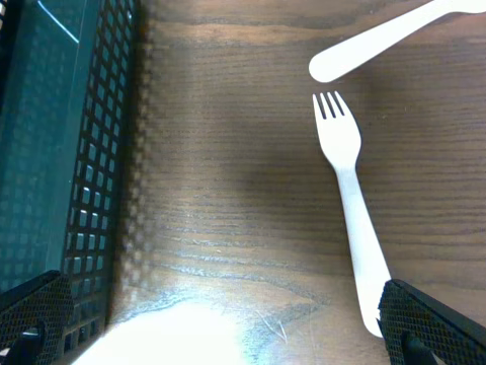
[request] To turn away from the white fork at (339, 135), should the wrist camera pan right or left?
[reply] left
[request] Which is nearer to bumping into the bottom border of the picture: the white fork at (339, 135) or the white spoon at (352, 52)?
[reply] the white fork
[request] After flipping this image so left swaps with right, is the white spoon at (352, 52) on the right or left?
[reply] left
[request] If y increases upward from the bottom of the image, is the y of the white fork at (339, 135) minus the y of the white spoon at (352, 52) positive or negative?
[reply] negative
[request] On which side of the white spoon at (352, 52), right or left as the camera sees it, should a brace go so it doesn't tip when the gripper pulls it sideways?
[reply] left
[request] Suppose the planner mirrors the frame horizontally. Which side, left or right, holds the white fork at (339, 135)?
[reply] left
